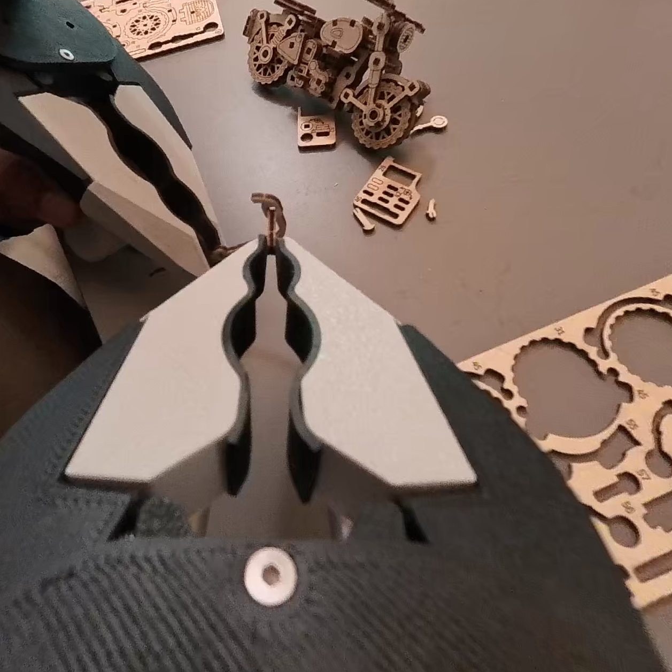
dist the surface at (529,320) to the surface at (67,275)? 237 millimetres
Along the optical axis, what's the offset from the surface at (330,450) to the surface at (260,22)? 164 millimetres
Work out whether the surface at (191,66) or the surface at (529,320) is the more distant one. The surface at (191,66)
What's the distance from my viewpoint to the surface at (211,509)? 176 millimetres
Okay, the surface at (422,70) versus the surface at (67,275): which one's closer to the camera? The surface at (67,275)
